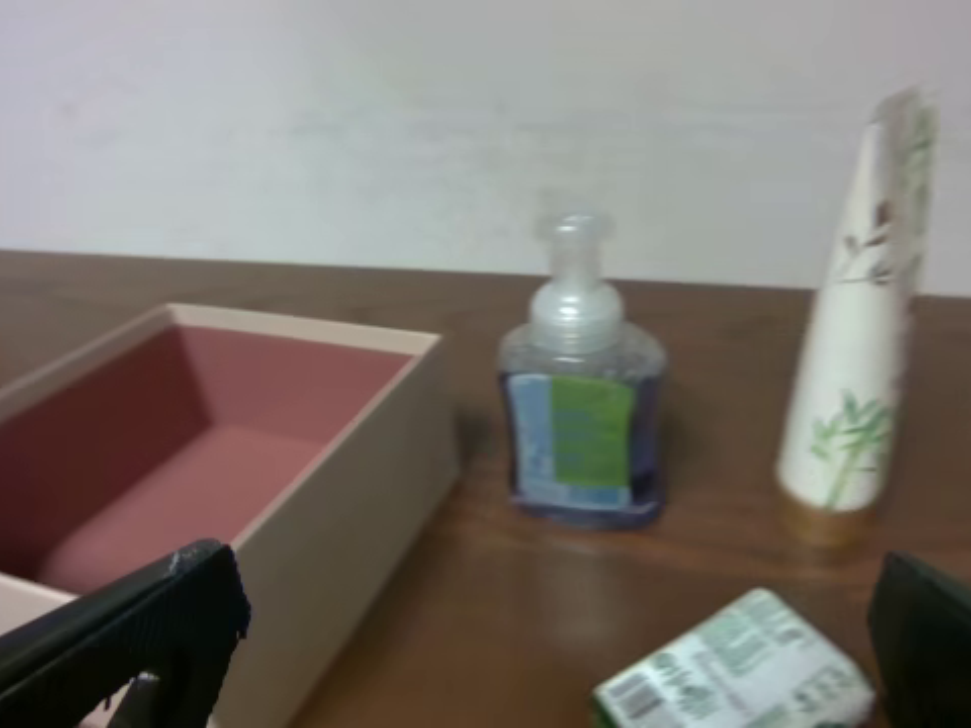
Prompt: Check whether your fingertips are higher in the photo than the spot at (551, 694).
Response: Yes.

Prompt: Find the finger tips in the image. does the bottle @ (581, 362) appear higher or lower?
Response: Higher.

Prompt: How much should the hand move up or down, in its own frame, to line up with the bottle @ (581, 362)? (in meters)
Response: Down 0.052 meters.

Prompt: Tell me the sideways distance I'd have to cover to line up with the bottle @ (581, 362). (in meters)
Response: Right 0.014 meters.

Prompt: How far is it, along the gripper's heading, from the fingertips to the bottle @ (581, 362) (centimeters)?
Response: Approximately 19.6 centimeters.

